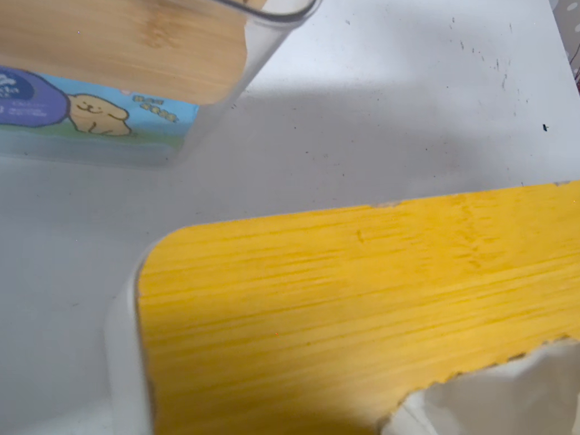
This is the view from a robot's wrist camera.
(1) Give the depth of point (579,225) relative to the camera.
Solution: 12.1 cm
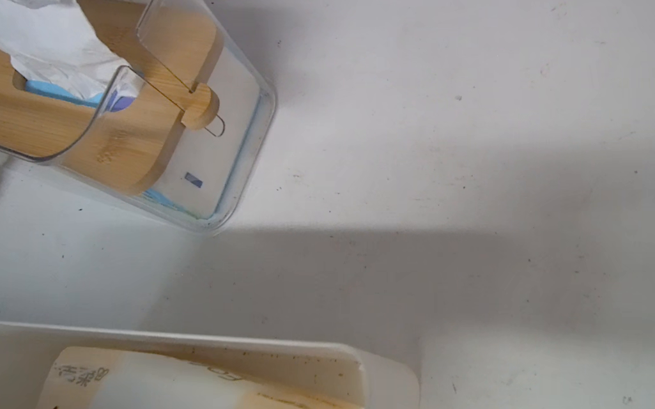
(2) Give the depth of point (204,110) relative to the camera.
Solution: 25.6 cm
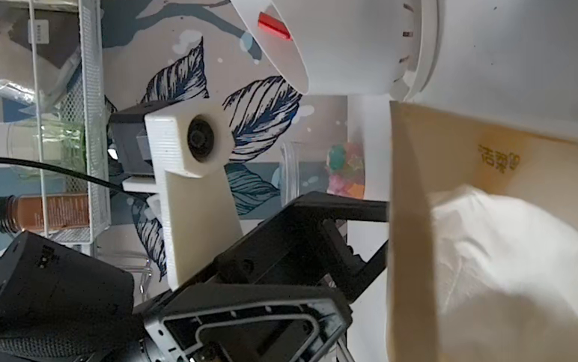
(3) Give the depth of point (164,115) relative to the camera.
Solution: 25.2 cm
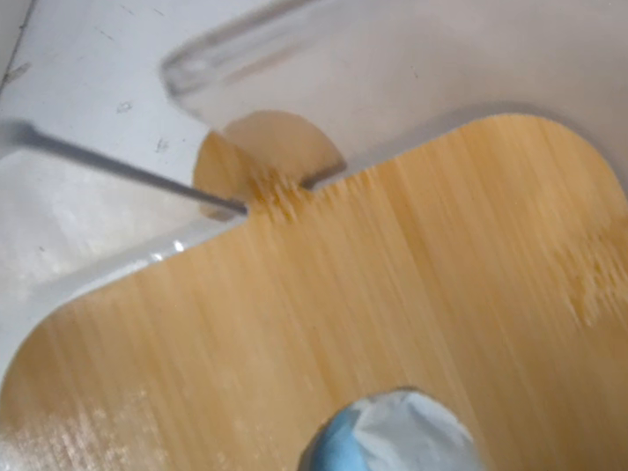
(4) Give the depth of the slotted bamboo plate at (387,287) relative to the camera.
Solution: 9.4 cm
